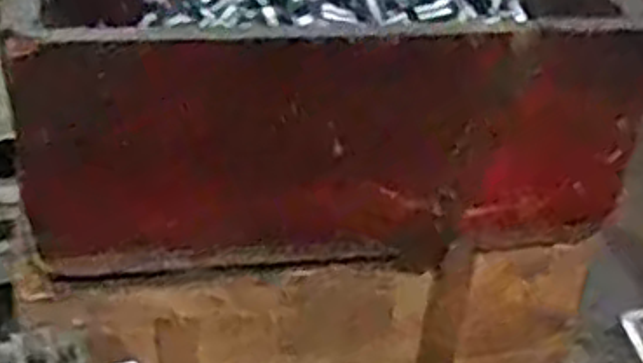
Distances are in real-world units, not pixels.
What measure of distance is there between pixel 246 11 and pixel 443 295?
8.73 inches

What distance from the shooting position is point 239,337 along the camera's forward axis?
664mm

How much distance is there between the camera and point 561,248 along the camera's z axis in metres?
0.67

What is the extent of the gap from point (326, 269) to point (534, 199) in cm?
13.1

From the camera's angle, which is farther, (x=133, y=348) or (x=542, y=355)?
(x=542, y=355)

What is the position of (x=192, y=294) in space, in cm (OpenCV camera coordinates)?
(-7.7, 6.7, 63.4)

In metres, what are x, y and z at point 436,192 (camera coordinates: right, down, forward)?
(0.066, 0.006, 0.609)

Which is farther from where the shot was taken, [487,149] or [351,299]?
[351,299]

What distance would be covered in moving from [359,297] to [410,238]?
57 mm

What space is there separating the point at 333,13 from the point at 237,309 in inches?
7.58

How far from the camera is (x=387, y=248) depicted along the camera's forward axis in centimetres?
63.6

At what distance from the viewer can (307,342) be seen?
26.82 inches

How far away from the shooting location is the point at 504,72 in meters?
0.57

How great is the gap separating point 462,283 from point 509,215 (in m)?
0.06

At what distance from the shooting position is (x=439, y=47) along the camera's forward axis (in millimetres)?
541

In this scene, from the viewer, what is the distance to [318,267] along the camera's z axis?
640 millimetres

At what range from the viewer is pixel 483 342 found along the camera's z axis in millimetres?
703

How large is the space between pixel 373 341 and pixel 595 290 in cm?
25.5

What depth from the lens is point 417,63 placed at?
54.5cm

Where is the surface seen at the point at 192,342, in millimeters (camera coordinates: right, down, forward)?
(-80, 99, 655)

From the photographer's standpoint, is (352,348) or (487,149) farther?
(352,348)
